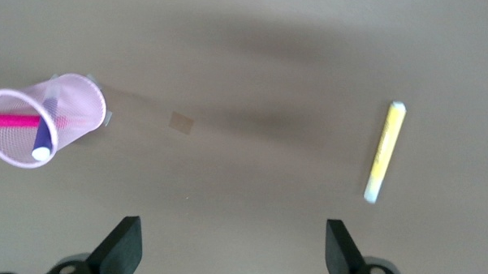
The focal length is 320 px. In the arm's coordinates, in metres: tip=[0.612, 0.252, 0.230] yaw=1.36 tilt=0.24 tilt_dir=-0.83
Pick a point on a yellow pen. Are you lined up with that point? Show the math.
Yellow pen: pixel (383, 151)
Spot straight below the gripper: (272, 100)
Offset right in the image ≈ 0.136 m
Offset up in the image ≈ -0.060 m
Image right, in the arm's axes = (cos(yaw), sin(yaw)) = (cos(1.36), sin(1.36)) = (0.209, 0.978)
Image up, in the arm's axes = (-sin(yaw), cos(yaw)) = (-0.978, 0.209)
Move = offset right * image right + offset up * image up = 0.136 * (0.209, 0.978) + (-0.060) * (-0.978, 0.209) = (0.087, 0.120) m
Goal = tip + move = (0.612, 0.252) + (0.087, 0.120) = (0.699, 0.372) m
Length of the move = sqrt(0.087^2 + 0.120^2) = 0.148 m
Lined up (within 0.02 m)? 0.148 >= 0.02, so no
